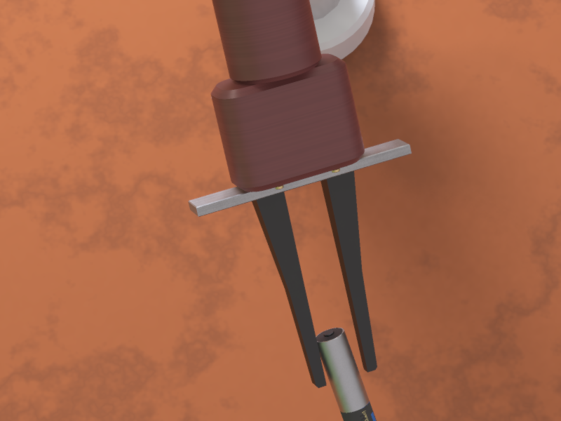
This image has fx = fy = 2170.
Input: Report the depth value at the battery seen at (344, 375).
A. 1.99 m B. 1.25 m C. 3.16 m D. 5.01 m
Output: B
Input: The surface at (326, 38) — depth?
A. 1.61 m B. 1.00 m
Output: A
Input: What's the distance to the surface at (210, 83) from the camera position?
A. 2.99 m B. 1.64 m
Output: B
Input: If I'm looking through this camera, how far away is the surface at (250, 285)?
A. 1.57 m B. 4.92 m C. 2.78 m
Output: A
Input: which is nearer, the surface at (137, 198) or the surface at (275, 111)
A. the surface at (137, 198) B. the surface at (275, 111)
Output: B
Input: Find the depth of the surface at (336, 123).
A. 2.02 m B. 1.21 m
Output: B
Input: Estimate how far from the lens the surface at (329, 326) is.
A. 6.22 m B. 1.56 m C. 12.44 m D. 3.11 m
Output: B
